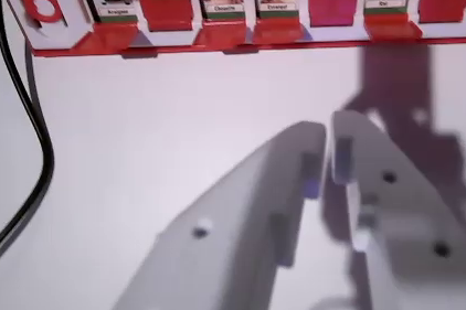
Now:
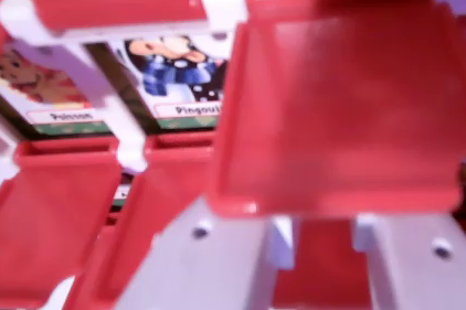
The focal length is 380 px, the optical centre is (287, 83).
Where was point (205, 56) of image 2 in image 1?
out of view
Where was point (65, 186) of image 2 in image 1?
out of view
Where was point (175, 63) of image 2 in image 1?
out of view
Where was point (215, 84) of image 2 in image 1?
out of view
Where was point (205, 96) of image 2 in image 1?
out of view
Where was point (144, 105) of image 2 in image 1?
out of view
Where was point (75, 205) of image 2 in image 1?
out of view
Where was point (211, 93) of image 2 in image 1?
out of view
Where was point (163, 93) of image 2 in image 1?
out of view
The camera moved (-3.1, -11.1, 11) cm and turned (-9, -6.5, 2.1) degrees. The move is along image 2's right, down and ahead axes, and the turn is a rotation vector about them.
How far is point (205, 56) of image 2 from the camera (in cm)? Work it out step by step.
In image 1: out of view, so can't triangulate
Depth ≈ 7.4 cm
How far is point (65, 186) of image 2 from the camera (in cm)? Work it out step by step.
In image 1: out of view, so can't triangulate
Depth ≈ 8.6 cm
